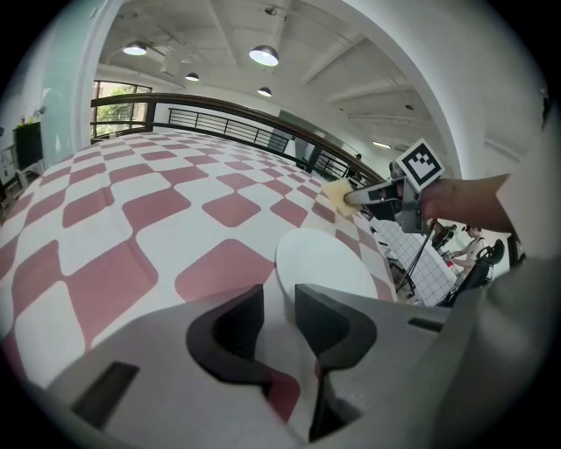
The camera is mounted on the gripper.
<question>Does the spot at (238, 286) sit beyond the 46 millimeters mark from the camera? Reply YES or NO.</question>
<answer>YES</answer>
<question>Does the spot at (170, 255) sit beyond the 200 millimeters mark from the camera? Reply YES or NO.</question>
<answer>NO</answer>
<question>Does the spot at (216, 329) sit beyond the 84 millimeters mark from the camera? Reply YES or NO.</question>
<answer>NO</answer>
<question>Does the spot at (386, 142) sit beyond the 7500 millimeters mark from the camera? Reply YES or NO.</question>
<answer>NO</answer>
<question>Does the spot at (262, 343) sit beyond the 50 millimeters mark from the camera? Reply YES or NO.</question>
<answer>YES</answer>
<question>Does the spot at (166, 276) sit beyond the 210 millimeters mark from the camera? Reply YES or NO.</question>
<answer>NO</answer>
